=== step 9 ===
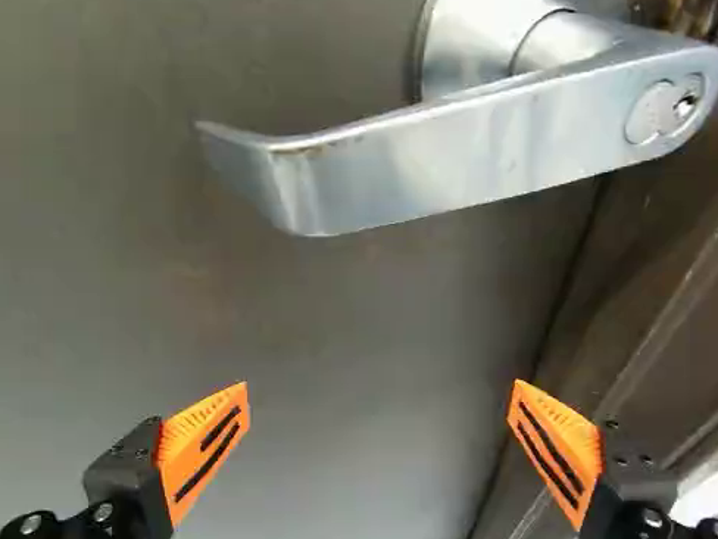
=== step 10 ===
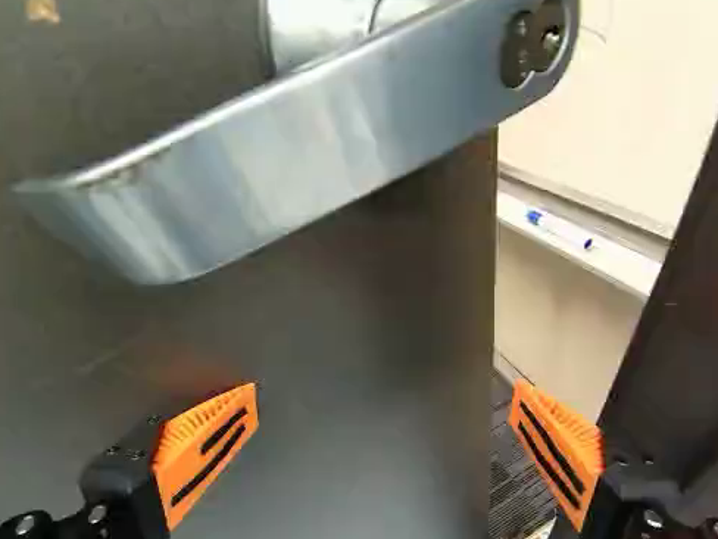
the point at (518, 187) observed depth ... 68.7cm
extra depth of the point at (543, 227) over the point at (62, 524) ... 49.4cm
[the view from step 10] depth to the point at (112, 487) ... 10.1cm
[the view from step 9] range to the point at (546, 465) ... 13.5cm
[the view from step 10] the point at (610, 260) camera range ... 49.8cm
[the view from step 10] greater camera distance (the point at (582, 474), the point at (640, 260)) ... the point at (640, 260)
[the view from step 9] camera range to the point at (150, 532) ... 10.6cm
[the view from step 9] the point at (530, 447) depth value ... 15.1cm
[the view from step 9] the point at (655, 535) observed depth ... 8.6cm
